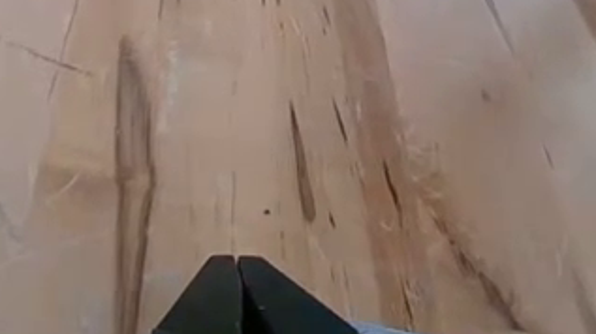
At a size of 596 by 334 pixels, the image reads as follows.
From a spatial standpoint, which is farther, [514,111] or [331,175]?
[514,111]

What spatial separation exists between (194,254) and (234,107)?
0.04 meters

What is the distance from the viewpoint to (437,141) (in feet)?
0.56

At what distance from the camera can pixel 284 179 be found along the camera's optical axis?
0.467 feet

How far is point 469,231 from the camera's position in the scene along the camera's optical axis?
0.15m

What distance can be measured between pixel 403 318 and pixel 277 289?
1.96 inches

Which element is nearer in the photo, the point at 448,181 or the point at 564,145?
the point at 448,181

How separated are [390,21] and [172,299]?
12.2 cm

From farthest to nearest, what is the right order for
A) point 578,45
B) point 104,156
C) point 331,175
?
point 578,45, point 331,175, point 104,156

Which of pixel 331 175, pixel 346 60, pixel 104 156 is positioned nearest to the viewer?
pixel 104 156

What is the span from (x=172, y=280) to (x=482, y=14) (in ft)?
0.51

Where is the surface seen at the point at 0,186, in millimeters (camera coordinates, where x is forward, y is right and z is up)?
(112, -58, -4)

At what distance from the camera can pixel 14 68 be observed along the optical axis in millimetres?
131

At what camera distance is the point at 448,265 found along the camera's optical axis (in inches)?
5.72

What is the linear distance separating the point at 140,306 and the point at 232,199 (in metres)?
0.03

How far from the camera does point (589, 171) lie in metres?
0.19

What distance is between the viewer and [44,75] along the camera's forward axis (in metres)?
0.13

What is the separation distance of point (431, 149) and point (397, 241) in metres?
0.04

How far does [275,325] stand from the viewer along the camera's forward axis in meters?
0.08

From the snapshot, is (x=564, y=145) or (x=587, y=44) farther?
(x=587, y=44)

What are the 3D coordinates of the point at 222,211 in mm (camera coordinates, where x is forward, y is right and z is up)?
(130, -16, -9)

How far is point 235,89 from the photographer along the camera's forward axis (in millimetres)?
154

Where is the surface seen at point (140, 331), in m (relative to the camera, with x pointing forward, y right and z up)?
(0.106, -0.028, -0.030)
